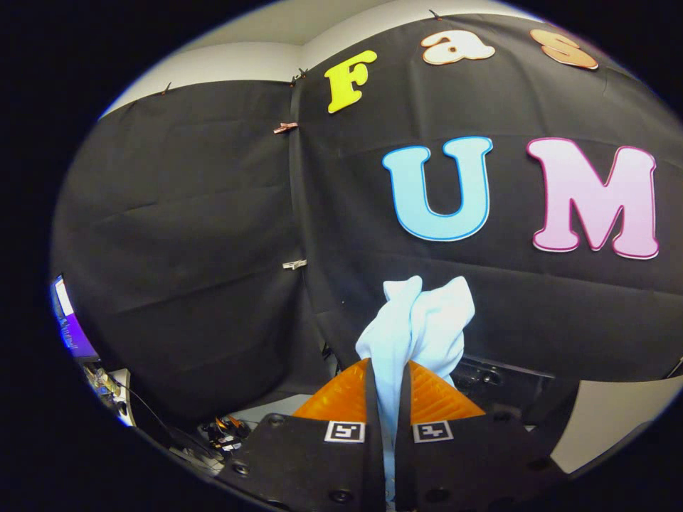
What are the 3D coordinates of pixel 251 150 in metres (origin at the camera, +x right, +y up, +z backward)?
(-0.441, 0.548, -0.915)

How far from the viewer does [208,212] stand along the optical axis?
837 millimetres

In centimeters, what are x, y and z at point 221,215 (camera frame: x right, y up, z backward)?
(-51.1, 19.5, -87.3)

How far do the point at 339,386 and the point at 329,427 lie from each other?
4.0cm

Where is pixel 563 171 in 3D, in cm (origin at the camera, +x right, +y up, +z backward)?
(46.9, 23.4, -30.1)

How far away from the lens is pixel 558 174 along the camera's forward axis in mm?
314

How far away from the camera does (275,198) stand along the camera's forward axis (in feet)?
3.295

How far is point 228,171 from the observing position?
870 mm

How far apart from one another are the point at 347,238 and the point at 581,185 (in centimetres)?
78.6

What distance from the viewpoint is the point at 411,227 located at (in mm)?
664

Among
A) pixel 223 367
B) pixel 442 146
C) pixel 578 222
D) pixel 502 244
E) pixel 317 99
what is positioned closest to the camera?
pixel 578 222

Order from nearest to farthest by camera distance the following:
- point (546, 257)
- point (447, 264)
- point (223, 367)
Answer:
point (546, 257) → point (447, 264) → point (223, 367)

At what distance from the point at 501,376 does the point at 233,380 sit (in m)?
1.200

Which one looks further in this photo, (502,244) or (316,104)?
(316,104)

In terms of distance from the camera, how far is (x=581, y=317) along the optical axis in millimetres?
323

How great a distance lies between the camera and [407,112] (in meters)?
0.556

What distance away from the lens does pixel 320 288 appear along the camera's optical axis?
108.4cm

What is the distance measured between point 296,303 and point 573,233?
111.7 centimetres

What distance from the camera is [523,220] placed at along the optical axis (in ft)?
1.359

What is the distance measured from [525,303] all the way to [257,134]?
1.288 metres

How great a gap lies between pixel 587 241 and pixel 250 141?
1287 mm

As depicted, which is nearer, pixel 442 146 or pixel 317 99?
pixel 442 146

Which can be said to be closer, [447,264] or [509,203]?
[509,203]
